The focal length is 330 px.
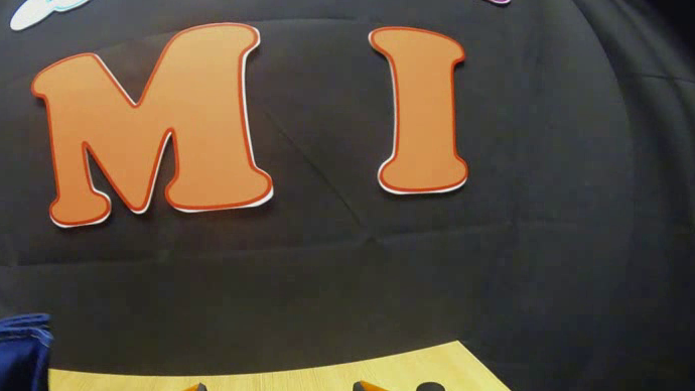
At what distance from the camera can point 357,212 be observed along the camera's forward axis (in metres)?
0.483

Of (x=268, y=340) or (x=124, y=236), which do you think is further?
(x=268, y=340)

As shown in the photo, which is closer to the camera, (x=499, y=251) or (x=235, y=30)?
(x=235, y=30)

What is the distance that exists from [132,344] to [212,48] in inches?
22.88

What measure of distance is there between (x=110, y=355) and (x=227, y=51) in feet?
2.108

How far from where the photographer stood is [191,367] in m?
0.470

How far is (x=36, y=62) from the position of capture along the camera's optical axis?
0.289 meters

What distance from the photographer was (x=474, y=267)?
575 mm

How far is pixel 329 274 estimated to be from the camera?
1.627 feet

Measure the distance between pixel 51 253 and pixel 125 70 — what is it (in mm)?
361

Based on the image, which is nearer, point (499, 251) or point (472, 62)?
point (472, 62)

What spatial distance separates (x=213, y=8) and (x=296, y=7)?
11.8 centimetres

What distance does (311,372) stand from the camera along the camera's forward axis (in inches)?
20.81

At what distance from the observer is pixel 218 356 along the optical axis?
1.570 ft

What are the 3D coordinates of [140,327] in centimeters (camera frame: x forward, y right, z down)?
(42.6, -35.2, 25.1)

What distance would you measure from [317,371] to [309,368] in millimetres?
18

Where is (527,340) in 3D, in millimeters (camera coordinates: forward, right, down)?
(684, 509, 390)

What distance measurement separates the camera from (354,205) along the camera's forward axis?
47.9 cm

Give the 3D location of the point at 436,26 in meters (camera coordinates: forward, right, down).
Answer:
(0.456, 0.165, -0.322)

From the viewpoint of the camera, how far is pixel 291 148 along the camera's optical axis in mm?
435

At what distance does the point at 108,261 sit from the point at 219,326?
22.6 cm
